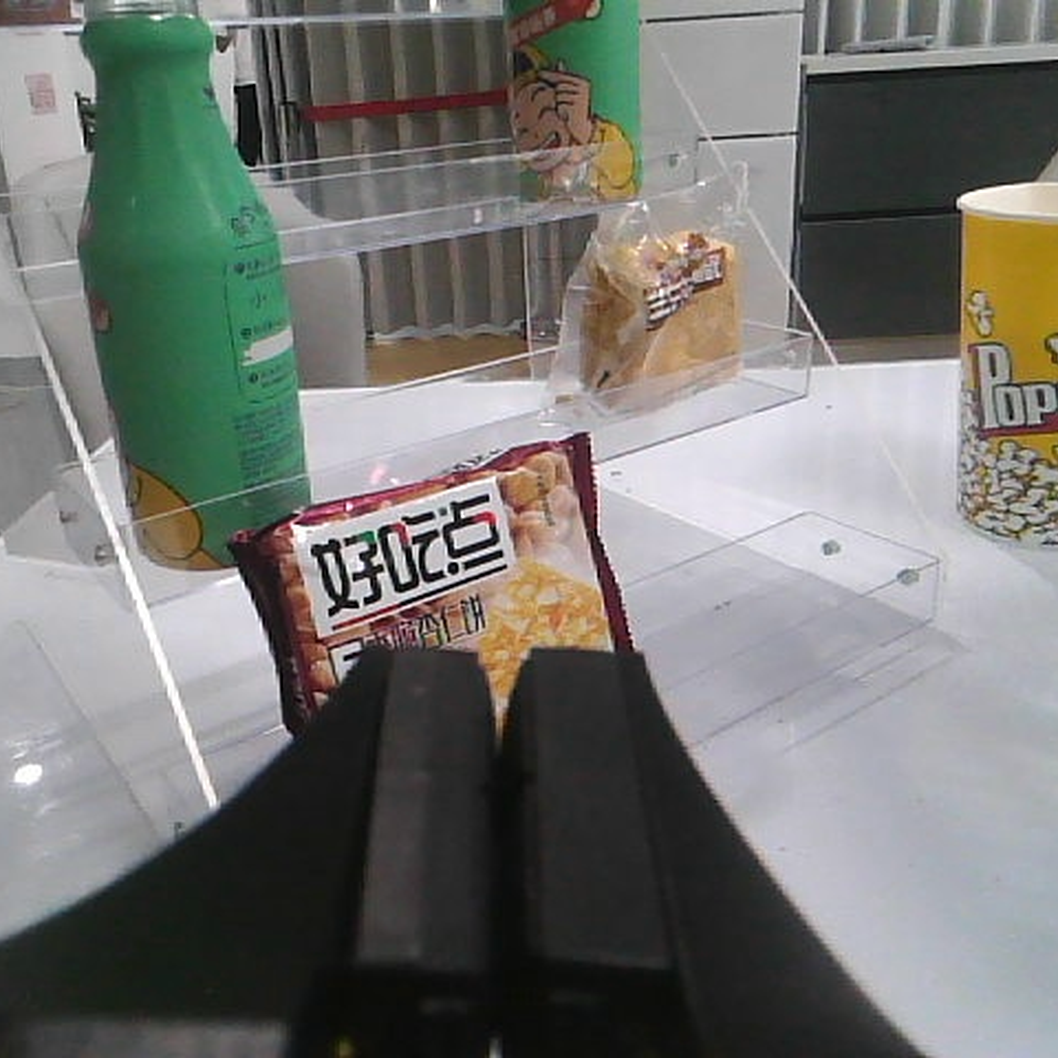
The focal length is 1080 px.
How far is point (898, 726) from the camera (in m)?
0.445
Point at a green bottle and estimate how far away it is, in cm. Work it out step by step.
Position in the image: (177, 247)
Endpoints: (86, 295), (281, 263)
Apparent size = √((281 − 86)² + (295 − 263)²) = 198 px
Real size ≈ 6.4 cm
Distance = focal length × real size ÷ apparent size = 1080 × 6.4 ÷ 198 = 34.9 cm
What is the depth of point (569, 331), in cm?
52.6
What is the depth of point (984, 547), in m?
0.590
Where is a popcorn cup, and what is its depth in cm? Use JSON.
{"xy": [1043, 397], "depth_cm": 54.9}
